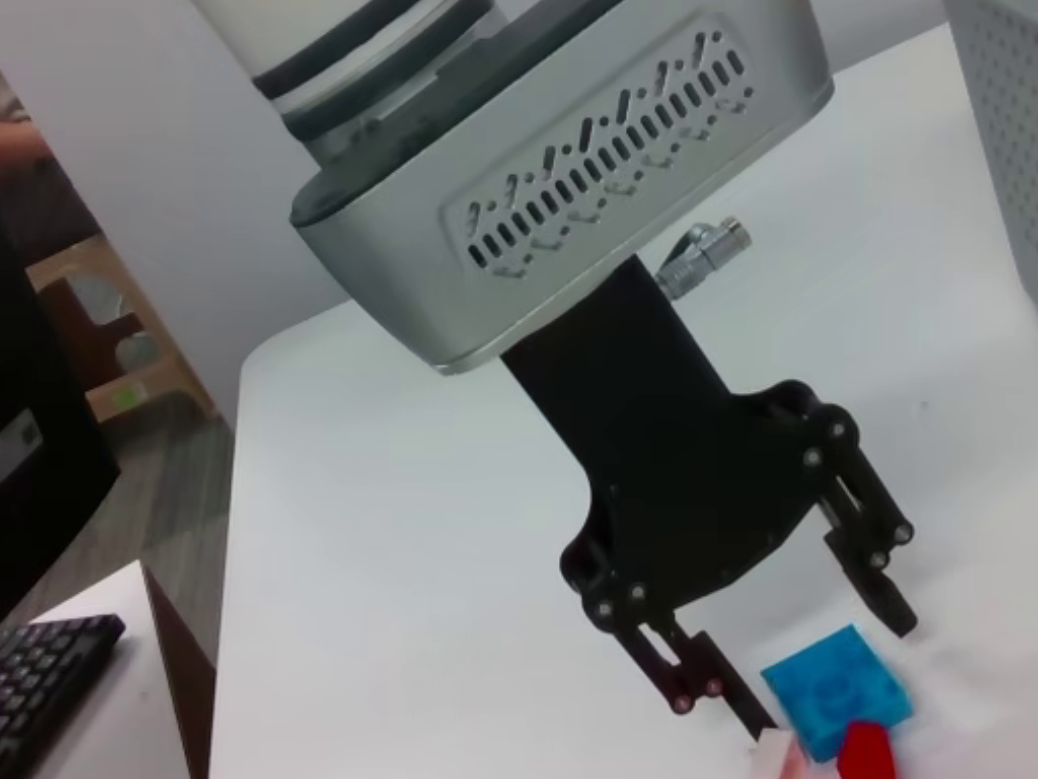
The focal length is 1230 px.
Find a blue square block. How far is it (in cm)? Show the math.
Pixel: (836, 684)
Endpoints: (790, 719), (885, 668)
Span in the image = √((885 - 790)² + (719 - 668)²) = 108 px
Real span ≈ 3.1 cm
Depth = focal length × real span / span in the image = 1230 × 3.1 / 108 = 35.3 cm
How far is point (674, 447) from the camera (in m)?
0.309
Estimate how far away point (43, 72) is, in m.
0.740
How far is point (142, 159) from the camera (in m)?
0.769
